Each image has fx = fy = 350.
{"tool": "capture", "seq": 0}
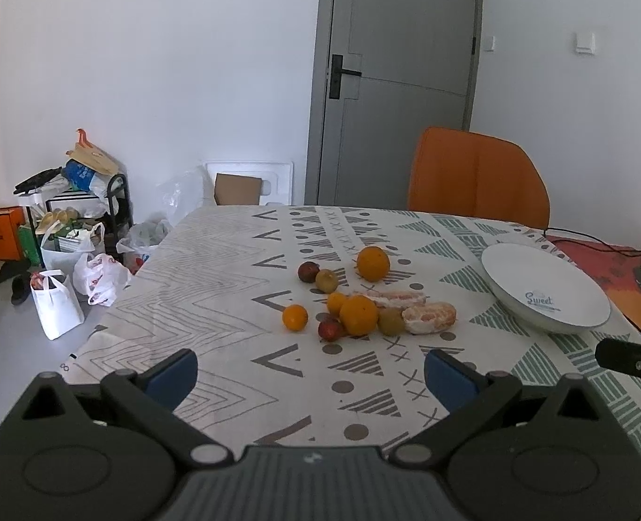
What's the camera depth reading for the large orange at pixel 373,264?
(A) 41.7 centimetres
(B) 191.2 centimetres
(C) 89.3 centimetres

A

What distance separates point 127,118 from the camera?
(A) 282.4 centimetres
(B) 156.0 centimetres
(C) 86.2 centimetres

B

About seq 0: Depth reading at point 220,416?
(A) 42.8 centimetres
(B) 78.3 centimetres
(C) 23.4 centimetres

C

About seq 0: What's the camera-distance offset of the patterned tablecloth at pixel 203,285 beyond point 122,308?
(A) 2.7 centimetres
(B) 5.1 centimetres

B

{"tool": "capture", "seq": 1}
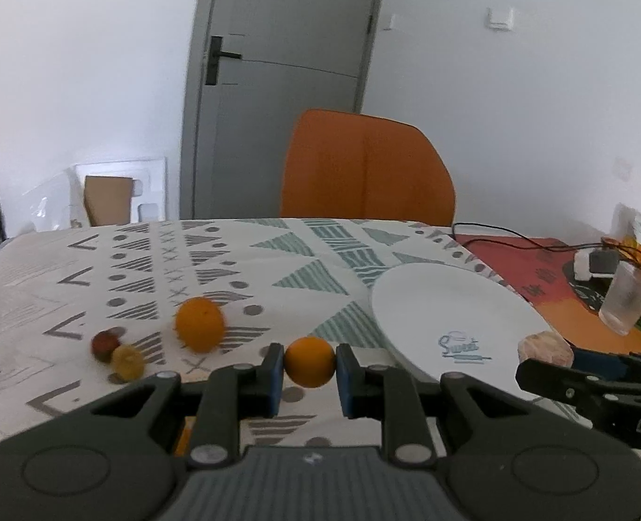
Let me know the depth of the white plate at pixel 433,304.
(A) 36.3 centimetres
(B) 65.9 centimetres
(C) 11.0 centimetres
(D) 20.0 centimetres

A

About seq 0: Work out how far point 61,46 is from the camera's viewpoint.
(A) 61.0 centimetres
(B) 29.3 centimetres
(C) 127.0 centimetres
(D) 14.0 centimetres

C

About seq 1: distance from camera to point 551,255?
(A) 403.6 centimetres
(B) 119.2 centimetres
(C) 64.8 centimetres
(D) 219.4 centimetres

C

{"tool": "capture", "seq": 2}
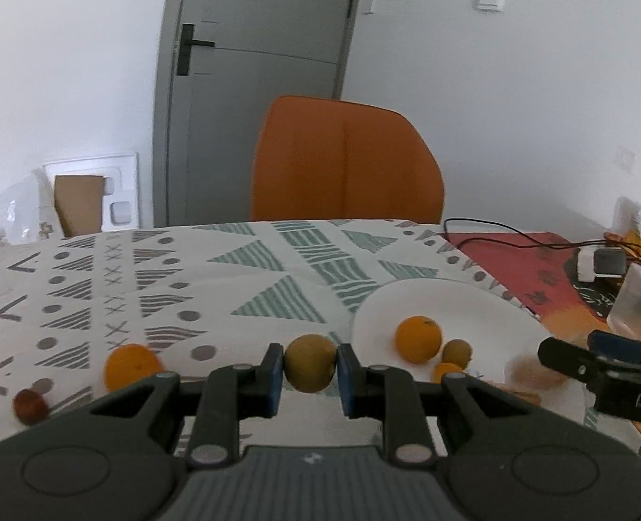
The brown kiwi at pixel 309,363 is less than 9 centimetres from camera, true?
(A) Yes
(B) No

B

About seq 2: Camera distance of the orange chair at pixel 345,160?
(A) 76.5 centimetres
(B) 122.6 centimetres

A

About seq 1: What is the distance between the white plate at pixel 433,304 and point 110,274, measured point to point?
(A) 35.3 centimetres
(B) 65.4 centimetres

A

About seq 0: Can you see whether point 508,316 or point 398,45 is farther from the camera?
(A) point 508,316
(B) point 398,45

B

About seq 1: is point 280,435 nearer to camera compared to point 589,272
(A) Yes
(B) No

A

